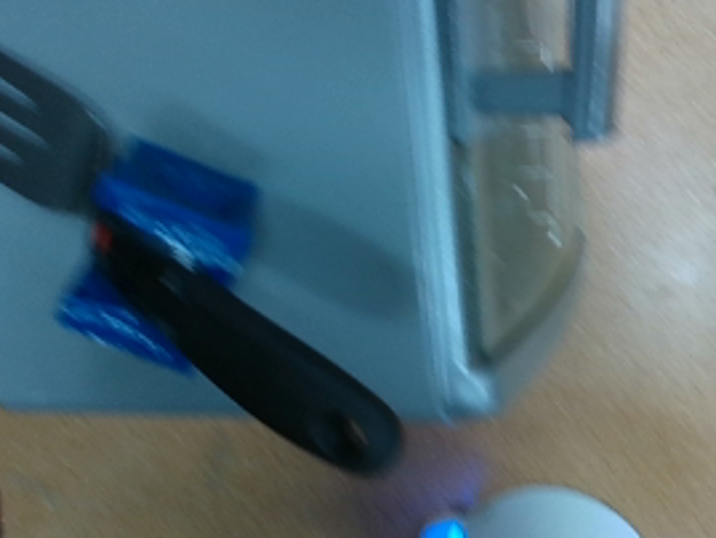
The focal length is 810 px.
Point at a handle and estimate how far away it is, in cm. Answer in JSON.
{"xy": [286, 384], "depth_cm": 21.1}
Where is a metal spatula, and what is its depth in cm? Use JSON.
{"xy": [51, 145], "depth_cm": 27.2}
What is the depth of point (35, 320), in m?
0.296
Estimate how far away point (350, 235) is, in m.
0.265
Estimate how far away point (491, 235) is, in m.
0.278
